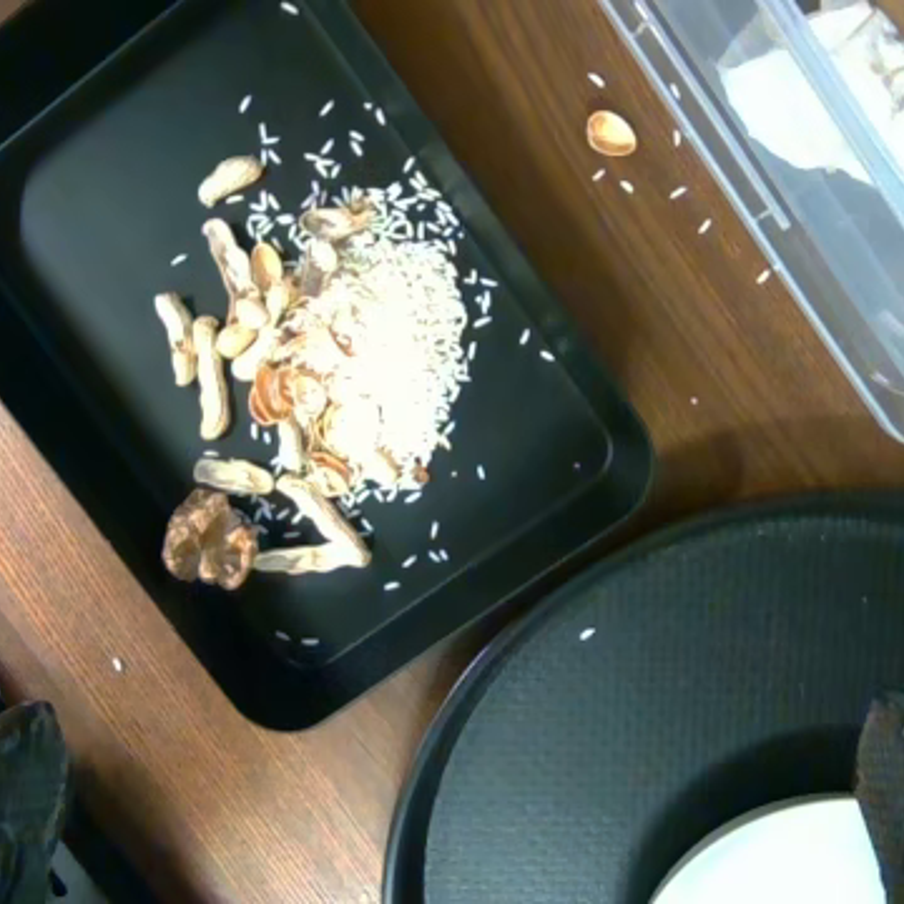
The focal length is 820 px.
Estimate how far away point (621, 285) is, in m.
0.326
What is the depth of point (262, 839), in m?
0.357
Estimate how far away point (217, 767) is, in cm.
35.4
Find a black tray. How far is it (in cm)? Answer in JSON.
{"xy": [33, 166], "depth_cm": 32.7}
